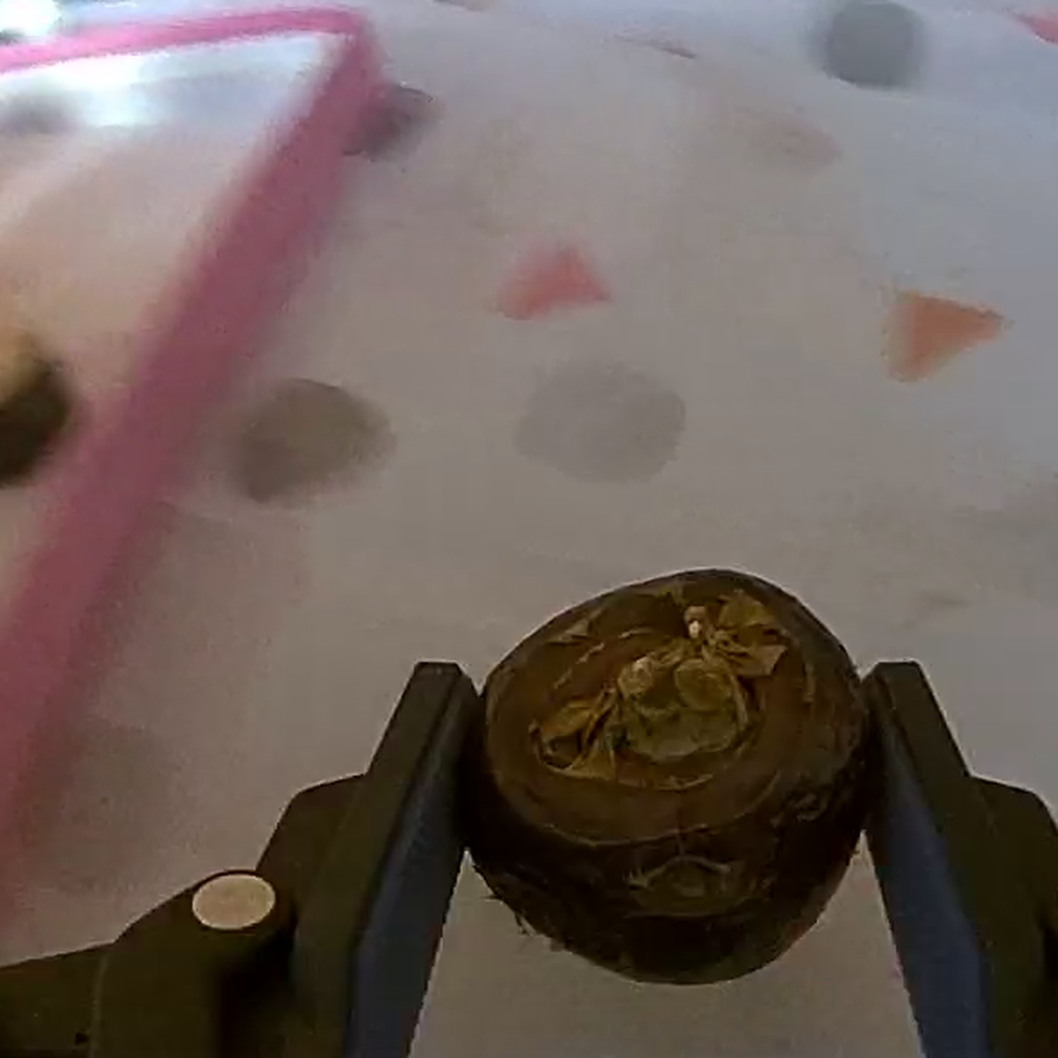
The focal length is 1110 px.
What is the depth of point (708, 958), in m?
0.097
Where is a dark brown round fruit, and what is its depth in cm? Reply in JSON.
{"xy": [672, 767], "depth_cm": 10.0}
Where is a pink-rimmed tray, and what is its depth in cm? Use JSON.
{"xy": [132, 189], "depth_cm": 27.8}
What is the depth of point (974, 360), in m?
0.225
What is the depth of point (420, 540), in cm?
19.4
